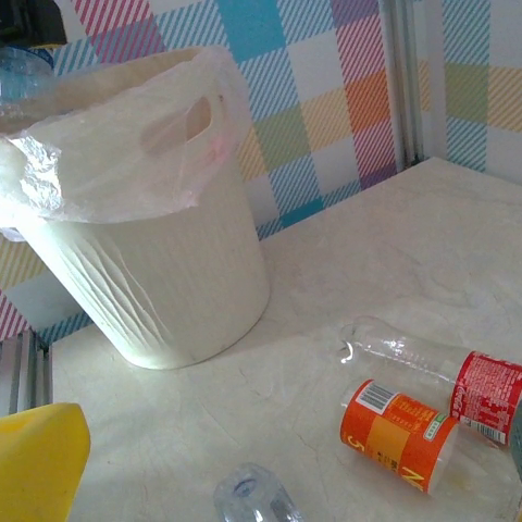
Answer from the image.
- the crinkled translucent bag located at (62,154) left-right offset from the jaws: 0.173 m to the left.
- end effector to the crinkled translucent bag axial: 0.247 m.
